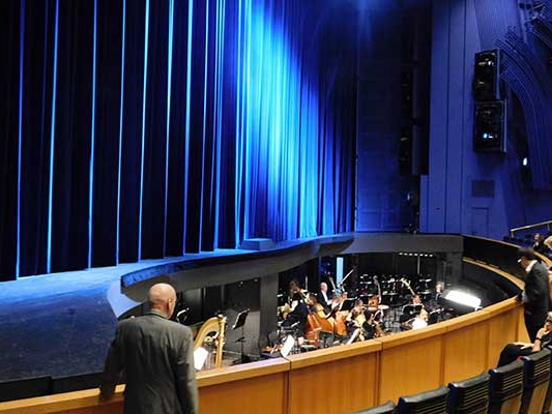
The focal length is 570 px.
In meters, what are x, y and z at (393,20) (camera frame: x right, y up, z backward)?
(4.13, 6.59, -20.18)

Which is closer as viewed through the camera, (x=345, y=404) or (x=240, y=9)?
(x=345, y=404)

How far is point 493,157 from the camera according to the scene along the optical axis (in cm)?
1830

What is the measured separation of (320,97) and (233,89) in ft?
19.5

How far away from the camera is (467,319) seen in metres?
4.85

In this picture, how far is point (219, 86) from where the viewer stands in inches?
448

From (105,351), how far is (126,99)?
570cm

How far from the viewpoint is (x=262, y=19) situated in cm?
1312

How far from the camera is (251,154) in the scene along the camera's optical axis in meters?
12.9

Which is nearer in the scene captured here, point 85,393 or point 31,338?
point 85,393

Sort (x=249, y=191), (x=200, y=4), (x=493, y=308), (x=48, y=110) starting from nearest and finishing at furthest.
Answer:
(x=493, y=308) < (x=48, y=110) < (x=200, y=4) < (x=249, y=191)

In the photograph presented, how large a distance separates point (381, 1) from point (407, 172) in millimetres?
6043

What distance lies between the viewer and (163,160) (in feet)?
31.2

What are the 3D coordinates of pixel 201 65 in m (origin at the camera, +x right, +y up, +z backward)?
(-1.37, 2.60, -10.61)

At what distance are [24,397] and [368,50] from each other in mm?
18593

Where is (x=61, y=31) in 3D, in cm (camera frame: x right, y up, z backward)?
(-277, 227, -750)

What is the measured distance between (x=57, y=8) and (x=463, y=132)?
14258 millimetres

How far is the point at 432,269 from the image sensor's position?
59.9 feet

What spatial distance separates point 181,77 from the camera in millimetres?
10079

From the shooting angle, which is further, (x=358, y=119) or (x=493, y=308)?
(x=358, y=119)

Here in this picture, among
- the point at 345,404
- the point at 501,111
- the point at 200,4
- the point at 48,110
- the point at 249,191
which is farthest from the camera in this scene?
the point at 501,111

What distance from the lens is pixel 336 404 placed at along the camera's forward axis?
3684mm

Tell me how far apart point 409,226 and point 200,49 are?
11.5 metres
